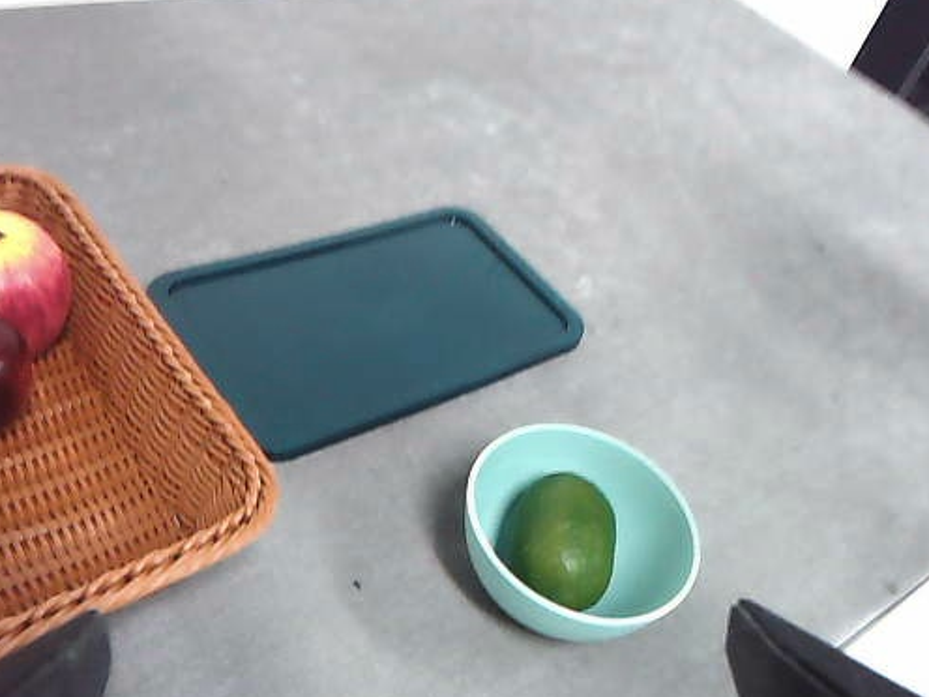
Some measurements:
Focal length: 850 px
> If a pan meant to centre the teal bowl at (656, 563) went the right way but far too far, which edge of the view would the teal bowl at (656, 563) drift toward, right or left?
left
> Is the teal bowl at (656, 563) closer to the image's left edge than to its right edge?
no
